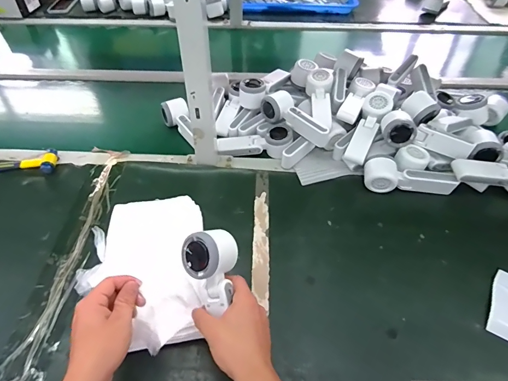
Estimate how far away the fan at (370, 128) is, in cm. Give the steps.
Edges: (386, 91), (348, 165)
Real size: about 17.1 cm
Apparent size = sqrt((386 - 348)^2 + (165 - 91)^2) = 83 px
Focal length: about 340 px
Depth = focal length * real size / apparent size = 340 * 17.1 / 83 = 70.0 cm
